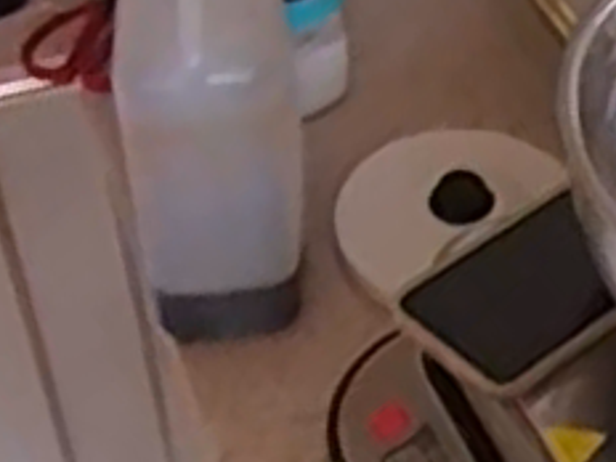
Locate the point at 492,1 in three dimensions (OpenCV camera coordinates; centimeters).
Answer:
(11.9, -14.9, 102.3)

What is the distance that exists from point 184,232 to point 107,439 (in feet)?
1.992

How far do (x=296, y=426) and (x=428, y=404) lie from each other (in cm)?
8.5

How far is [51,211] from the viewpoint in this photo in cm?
119.3

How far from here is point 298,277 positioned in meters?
0.836

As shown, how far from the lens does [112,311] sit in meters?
1.284

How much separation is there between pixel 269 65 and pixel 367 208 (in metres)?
0.168

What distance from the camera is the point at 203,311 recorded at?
0.824m

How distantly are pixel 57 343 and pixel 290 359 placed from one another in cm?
49.7

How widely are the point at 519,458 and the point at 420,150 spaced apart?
271 millimetres

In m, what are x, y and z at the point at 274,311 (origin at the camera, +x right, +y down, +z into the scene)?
(-0.017, 0.042, 0.835)

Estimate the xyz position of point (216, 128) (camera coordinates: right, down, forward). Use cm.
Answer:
(-4.2, -4.7, 74.6)

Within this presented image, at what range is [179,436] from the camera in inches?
54.47

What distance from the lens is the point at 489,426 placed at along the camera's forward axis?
0.671 m

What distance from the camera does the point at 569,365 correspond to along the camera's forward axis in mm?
685

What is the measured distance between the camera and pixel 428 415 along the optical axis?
2.423 feet

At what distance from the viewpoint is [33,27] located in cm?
101.6

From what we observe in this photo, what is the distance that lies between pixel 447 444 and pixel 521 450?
0.068 m
